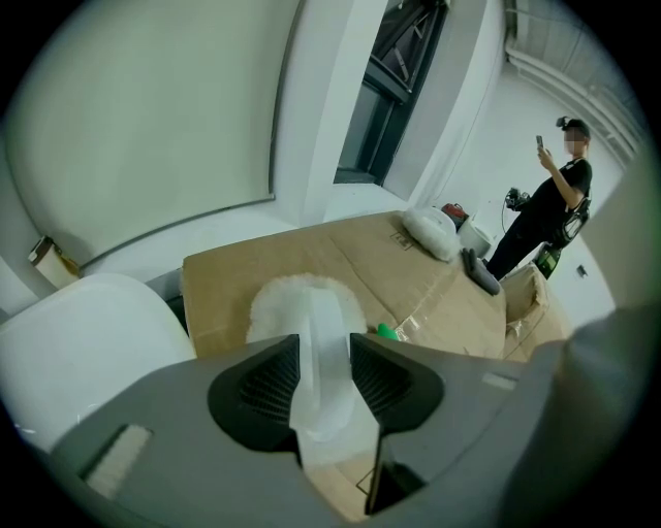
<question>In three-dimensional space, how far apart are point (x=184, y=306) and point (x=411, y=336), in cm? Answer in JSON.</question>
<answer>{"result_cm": 31.1}</answer>
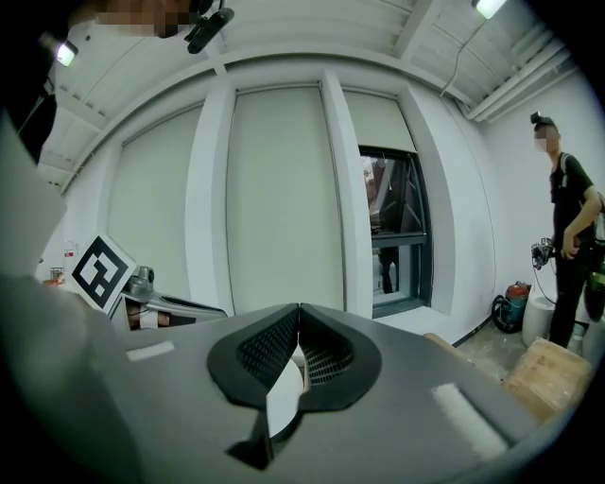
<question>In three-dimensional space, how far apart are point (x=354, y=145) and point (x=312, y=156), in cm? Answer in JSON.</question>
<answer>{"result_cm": 30.7}</answer>
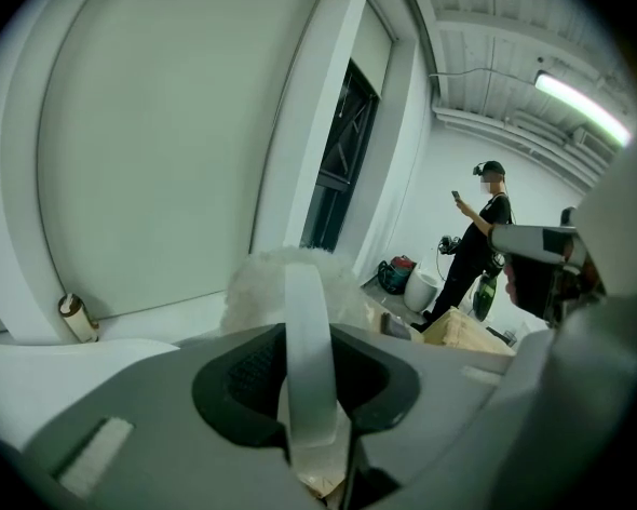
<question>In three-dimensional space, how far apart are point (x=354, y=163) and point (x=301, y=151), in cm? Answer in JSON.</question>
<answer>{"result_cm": 88.3}</answer>
